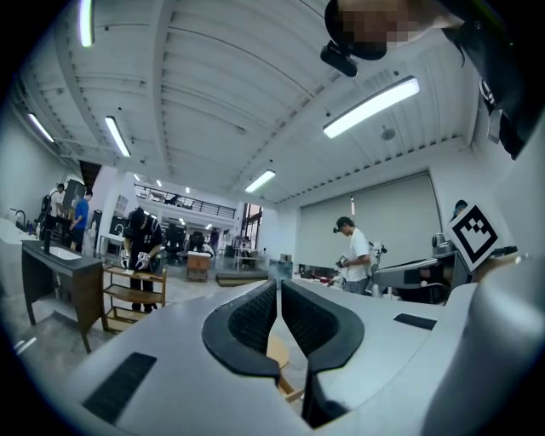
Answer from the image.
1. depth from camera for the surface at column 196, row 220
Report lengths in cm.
Around 472.3 centimetres.
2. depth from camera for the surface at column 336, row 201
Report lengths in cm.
Around 316.2 centimetres.
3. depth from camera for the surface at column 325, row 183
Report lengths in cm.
Around 320.9 centimetres.
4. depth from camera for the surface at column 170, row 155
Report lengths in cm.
Around 230.5 centimetres.
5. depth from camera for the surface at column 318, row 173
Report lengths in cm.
Around 279.6 centimetres.
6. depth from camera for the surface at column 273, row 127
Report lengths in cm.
Around 174.2 centimetres.
